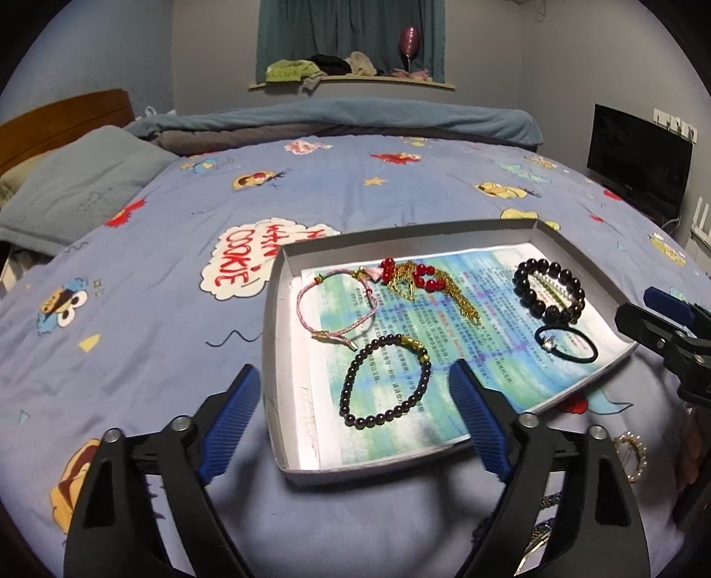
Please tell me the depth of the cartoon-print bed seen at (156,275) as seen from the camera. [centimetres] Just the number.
25.4
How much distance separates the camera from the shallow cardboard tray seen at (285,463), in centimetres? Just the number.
10.5
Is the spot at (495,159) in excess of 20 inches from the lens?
yes
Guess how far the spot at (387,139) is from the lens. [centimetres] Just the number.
83.2
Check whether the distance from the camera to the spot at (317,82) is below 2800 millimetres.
yes
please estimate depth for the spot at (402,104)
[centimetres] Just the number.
89.9
